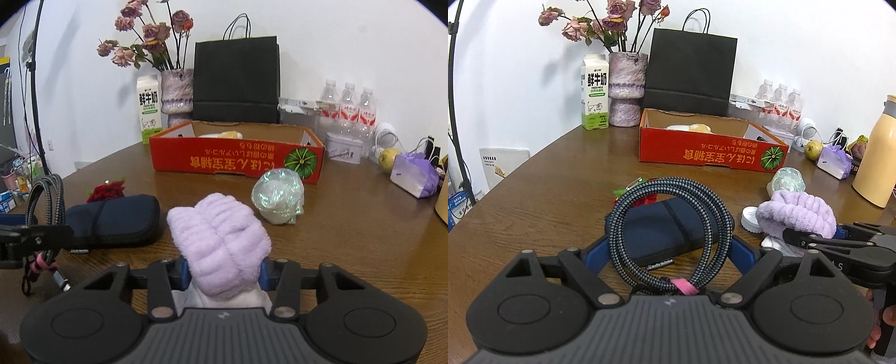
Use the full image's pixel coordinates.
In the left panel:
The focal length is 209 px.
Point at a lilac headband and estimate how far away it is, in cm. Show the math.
Location: (221, 241)
Opposite edges: (188, 262), (260, 223)
Span in the image = sqrt((260 - 188)^2 + (262 - 223)^2) = 82 px
Physical span ≈ 4.7 cm
Distance from the camera = focal length * physical span / span in the image = 209 * 4.7 / 82 = 12.0 cm
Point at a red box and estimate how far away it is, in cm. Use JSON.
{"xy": [238, 159], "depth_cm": 36.3}
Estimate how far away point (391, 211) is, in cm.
26.7
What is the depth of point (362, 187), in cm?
34.6
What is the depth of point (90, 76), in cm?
77.2
